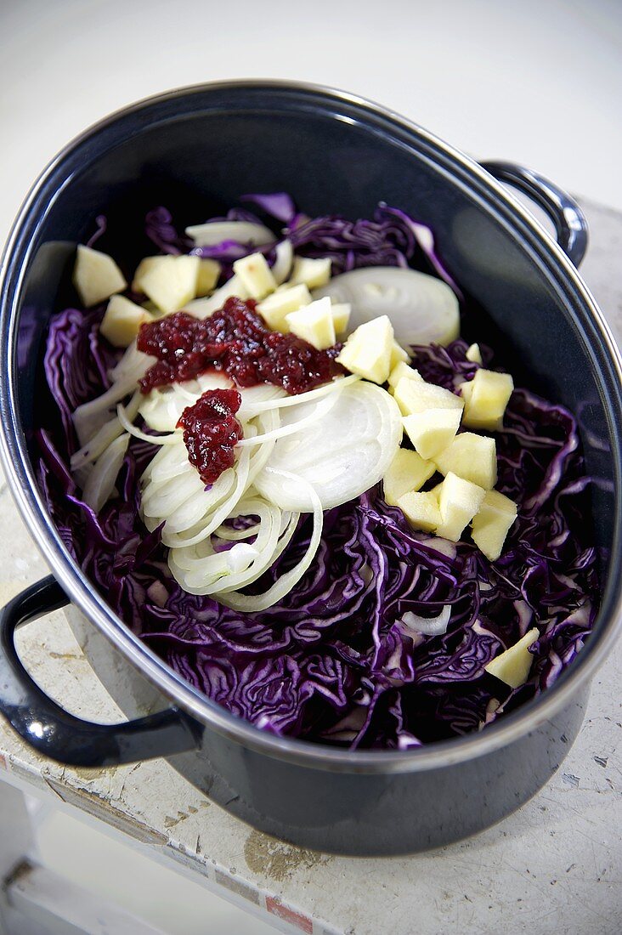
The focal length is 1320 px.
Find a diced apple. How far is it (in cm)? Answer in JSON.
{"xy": [424, 396], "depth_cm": 57.4}
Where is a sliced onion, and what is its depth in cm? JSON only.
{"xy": [335, 450], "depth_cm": 56.6}
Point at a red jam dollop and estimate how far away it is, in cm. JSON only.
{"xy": [232, 351], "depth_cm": 59.5}
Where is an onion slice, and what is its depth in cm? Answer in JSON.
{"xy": [399, 302], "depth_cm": 63.9}
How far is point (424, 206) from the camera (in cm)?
63.1
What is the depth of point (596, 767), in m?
0.562
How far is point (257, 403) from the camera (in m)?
0.578
